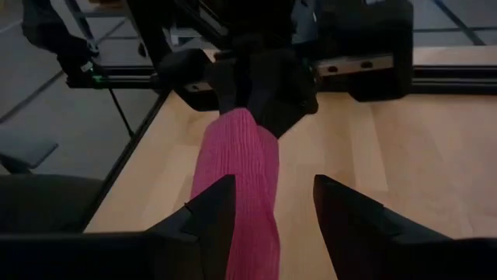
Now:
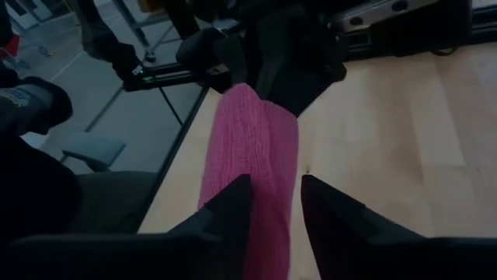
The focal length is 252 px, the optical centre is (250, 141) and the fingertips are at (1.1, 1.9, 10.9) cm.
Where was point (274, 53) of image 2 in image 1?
[265, 86]
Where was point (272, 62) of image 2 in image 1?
[262, 93]
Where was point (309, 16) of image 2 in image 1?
[296, 59]
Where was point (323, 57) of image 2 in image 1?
[302, 94]
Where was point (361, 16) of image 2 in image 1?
[337, 67]
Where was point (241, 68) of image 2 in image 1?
[231, 92]
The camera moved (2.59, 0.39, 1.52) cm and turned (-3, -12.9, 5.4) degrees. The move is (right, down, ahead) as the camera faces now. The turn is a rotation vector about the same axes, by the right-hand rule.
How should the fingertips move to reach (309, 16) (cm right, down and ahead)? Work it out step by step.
Same point in image 1: (296, 59)
Lens distortion: small
Corrected for the turn = (296, 59) rotated by (3, 12.9, -5.4) degrees = (350, 31)
Disparity in x = 350 - 309 = 41 px
Pixels from centre = 350 - 250 = 100 px
Depth = (focal length * move right - pixels from centre * move ahead) / disparity = (252 * 2.59 - 100 * 1.52) / 41 = (652.68 - 152) / 41 = 500.68 / 41 = 12.2 cm
Right of the camera = (x - centre x) * depth / focal length = (309 - 250) * 12.2 / 252 = 2.9 cm
Down from the camera = (y - centre y) * depth / focal length = (16 - 141) * 12.2 / 252 = -6.1 cm
From the fingertips = (right, down, depth) - fingertips = (2.9, -6.1, 12.2) - (1.1, 1.9, 10.9) = (1.8, -8.0, 1.3) cm
Between the fingers? no
